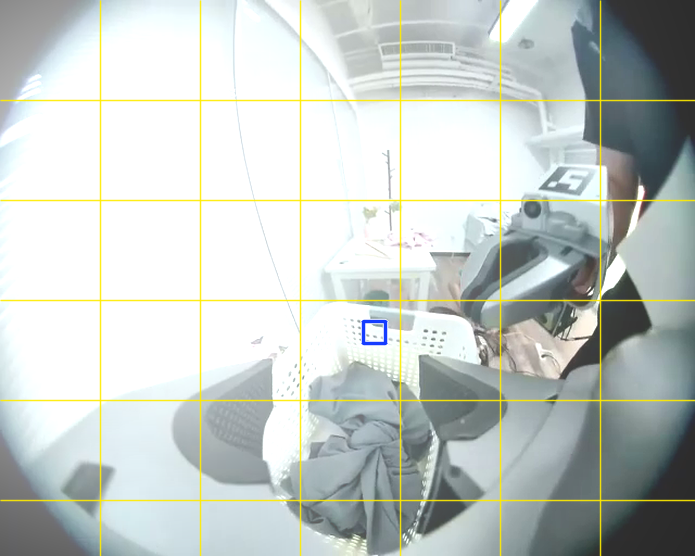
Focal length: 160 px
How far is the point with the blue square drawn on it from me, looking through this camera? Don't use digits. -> Three hundred millimetres
